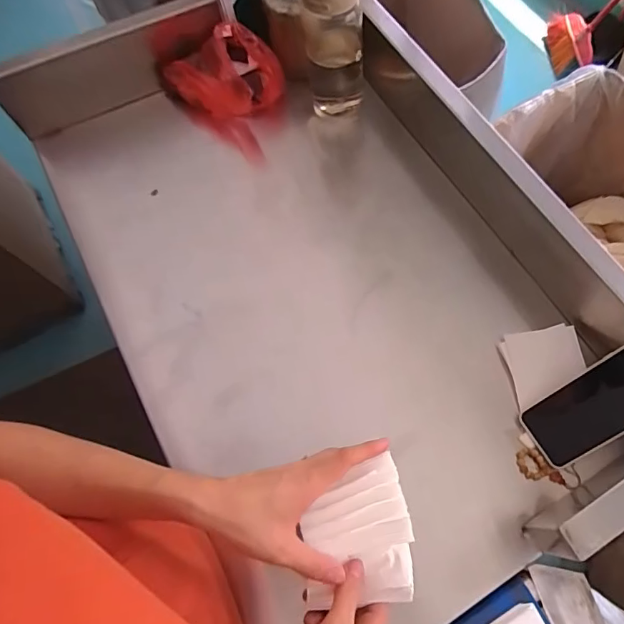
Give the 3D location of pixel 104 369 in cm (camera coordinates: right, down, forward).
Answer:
(-61.7, 17.6, 151.1)

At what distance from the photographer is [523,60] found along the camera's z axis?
201.1 cm

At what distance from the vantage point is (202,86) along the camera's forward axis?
0.720 meters

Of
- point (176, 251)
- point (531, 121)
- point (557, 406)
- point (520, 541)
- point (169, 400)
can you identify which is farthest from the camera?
point (557, 406)

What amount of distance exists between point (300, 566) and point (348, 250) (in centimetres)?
39.2

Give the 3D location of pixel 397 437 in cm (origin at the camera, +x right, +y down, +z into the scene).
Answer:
(10.1, 14.5, 52.4)

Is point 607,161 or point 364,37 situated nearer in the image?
point 364,37

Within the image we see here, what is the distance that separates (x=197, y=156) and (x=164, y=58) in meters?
0.186

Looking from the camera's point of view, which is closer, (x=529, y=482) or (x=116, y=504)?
(x=116, y=504)

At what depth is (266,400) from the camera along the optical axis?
557mm

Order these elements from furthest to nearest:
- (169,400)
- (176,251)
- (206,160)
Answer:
(206,160) → (176,251) → (169,400)

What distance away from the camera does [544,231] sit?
52.7 centimetres

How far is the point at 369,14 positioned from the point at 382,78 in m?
0.139

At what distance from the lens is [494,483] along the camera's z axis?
493 mm

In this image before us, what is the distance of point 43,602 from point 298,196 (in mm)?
556

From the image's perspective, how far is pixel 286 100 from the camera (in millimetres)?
750

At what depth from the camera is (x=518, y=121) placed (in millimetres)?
819

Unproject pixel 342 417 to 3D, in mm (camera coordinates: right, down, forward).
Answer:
(39, 123, 543)

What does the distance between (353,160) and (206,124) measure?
239 mm

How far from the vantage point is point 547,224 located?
0.509 meters

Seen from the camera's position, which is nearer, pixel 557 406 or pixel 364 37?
pixel 364 37

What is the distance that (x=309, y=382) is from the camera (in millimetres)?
560

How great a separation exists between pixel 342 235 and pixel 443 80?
24.4 cm
